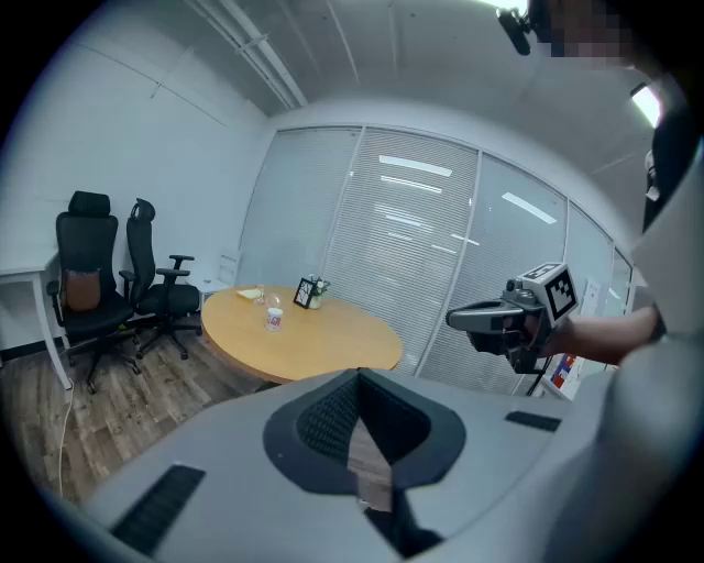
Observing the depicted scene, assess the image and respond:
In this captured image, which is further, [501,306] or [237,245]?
[237,245]

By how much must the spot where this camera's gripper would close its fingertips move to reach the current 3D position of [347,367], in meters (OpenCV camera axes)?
(-0.032, 0.222, 0.391)

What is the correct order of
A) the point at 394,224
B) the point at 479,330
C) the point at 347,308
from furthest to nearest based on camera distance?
the point at 394,224 > the point at 347,308 > the point at 479,330

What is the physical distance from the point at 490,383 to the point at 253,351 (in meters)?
1.849

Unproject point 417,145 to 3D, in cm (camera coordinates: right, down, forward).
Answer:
(56.7, -123.8, 119.4)

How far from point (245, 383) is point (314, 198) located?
175.2 centimetres

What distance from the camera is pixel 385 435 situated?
7.6cm

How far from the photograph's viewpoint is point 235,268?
5.541ft

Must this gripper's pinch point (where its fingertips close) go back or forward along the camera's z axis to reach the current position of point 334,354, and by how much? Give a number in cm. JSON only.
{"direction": "forward", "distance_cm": 44.8}

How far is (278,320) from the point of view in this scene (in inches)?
22.66

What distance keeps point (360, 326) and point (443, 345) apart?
84.0 centimetres

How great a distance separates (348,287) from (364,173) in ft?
3.401

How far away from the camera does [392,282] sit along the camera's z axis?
4.374 feet

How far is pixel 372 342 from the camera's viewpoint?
74.3cm

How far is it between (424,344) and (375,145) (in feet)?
6.044

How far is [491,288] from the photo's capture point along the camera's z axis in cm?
113.0

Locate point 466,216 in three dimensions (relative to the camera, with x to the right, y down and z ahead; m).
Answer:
(0.912, -0.542, 1.145)

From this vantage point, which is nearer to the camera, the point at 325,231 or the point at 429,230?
the point at 429,230

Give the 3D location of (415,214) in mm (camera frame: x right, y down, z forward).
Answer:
(494, -552, 1252)

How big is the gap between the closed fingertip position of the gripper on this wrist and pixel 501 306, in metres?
0.233

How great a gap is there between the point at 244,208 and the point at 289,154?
32.04 inches

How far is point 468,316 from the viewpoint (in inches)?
7.91

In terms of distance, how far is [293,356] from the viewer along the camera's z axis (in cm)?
47.1

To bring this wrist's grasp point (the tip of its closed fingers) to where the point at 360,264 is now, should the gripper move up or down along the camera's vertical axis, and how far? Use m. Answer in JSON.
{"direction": "up", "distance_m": 0.207}

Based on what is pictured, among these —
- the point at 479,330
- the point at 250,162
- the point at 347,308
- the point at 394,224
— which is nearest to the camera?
the point at 479,330

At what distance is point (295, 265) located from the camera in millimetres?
1540

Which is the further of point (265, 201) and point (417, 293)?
point (265, 201)
